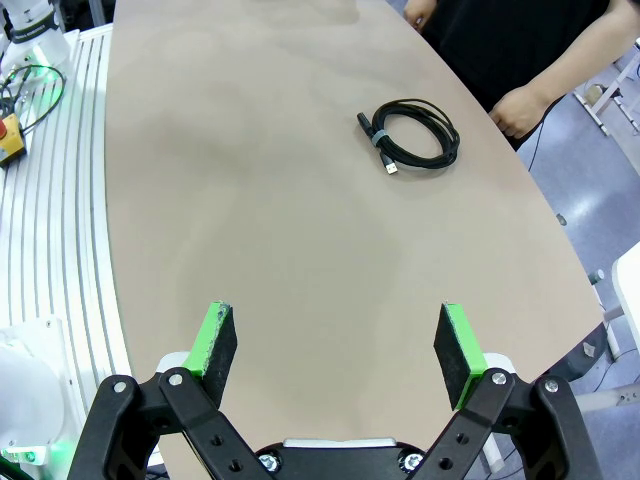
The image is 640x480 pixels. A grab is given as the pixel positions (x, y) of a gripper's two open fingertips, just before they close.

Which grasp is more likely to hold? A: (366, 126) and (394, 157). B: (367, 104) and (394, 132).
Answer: B

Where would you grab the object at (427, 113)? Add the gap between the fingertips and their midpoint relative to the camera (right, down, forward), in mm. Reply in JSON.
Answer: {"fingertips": [[367, 113], [390, 125]], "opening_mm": 37, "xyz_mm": [82, -185, 493]}

